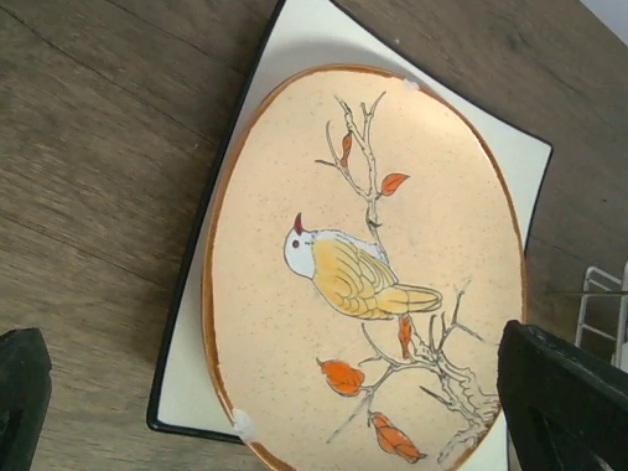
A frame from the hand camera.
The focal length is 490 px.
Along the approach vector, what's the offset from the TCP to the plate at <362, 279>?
0.122 m
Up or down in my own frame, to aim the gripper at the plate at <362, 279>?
down
